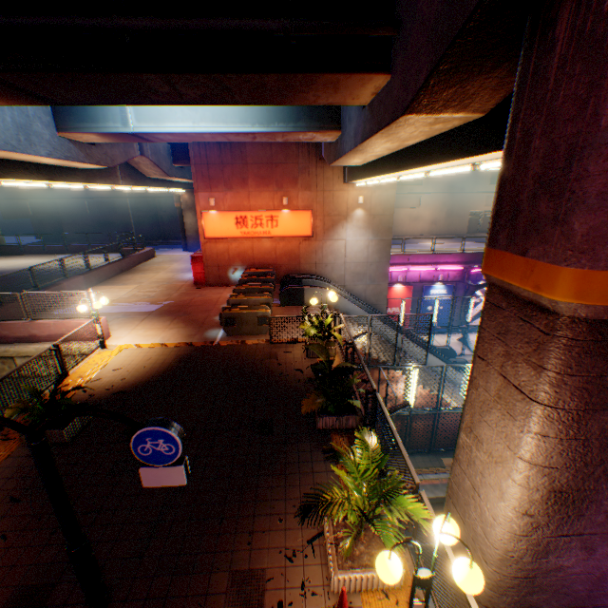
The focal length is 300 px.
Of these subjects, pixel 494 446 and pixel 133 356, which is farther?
pixel 133 356

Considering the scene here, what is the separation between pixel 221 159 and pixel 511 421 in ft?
61.0

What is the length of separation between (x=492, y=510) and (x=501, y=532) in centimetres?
25

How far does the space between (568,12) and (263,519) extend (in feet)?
25.4

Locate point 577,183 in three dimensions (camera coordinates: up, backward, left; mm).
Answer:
(1045, -2645, -2376)

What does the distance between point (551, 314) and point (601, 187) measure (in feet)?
3.99

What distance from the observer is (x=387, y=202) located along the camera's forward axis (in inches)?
747

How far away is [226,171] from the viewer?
58.7ft

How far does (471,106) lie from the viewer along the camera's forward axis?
16.2ft

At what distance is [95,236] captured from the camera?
42094 mm

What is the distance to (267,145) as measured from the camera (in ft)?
57.6

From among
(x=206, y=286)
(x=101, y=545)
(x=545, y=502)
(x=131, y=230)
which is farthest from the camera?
(x=131, y=230)

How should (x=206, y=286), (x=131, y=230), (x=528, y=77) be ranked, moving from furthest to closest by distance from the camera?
(x=131, y=230) → (x=206, y=286) → (x=528, y=77)

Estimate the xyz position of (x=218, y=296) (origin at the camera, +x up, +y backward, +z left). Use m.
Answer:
(0.42, -17.94, 5.07)

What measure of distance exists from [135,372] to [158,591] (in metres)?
6.99

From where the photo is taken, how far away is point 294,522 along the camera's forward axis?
18.1 feet

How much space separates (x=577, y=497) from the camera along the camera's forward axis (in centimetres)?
366

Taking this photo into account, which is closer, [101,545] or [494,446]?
[494,446]

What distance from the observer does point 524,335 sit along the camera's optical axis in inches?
135

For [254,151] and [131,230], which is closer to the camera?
[254,151]

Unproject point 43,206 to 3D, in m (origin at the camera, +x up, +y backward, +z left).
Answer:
(13.05, -40.75, 34.96)

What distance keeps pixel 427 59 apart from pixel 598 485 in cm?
581

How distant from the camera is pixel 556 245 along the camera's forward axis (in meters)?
2.87
